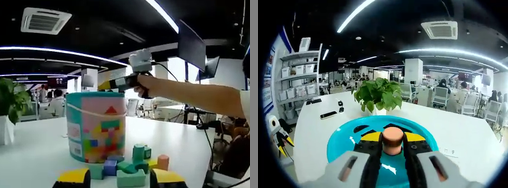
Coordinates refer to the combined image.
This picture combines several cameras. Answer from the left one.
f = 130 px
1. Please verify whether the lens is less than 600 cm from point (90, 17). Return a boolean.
true
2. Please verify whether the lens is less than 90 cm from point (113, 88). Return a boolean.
true
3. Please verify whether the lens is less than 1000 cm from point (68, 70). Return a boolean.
true
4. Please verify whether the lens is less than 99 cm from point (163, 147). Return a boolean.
true
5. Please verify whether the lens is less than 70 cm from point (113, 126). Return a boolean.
true
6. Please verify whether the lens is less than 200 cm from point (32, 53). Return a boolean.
false
